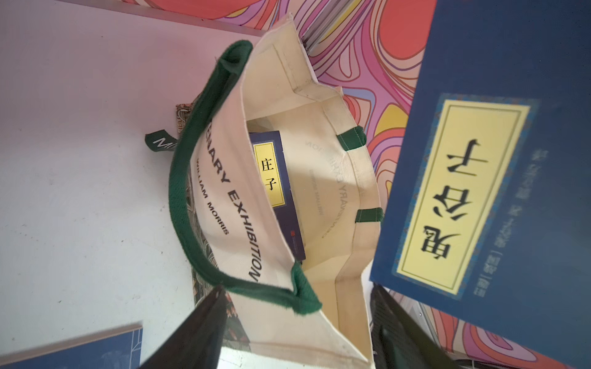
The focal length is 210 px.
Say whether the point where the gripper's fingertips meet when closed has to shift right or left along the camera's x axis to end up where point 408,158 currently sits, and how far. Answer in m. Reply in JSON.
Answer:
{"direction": "right", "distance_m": 0.062}

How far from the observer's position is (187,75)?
14.34 inches

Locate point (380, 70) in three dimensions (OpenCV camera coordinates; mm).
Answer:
(221, -272, 543)

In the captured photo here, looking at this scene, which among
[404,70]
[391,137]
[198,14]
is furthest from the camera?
[391,137]

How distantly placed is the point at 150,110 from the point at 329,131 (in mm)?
277

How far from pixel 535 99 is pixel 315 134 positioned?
0.907 ft

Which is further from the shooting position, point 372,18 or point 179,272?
point 372,18

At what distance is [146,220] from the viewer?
0.277 m

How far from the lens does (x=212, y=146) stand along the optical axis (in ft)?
0.572

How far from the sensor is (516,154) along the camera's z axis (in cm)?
9.3

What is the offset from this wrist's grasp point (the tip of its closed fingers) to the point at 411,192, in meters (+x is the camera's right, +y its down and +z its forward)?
(0.065, -0.044, 0.021)

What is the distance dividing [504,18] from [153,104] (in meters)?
0.389

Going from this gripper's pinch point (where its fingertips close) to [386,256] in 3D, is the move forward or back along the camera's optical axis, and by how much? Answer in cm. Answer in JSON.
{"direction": "forward", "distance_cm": 3.5}

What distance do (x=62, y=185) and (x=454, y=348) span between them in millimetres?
956

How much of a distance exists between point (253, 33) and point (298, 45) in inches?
15.36

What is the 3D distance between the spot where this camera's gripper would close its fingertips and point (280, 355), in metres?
0.158

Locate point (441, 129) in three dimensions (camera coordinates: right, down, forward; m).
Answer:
(0.073, -0.024, 0.104)

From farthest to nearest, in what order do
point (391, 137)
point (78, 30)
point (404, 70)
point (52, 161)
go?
1. point (391, 137)
2. point (404, 70)
3. point (78, 30)
4. point (52, 161)

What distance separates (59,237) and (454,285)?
0.366 metres

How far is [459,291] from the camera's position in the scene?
0.379 ft

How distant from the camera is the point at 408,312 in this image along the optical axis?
591 mm

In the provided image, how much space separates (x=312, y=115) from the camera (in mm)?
323

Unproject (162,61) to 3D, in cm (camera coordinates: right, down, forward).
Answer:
(-22.3, -18.7, 34.4)

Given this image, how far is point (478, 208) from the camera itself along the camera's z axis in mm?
104

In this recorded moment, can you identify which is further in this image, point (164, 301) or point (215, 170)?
point (164, 301)

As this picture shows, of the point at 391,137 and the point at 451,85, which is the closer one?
the point at 451,85

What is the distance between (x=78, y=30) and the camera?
0.934ft
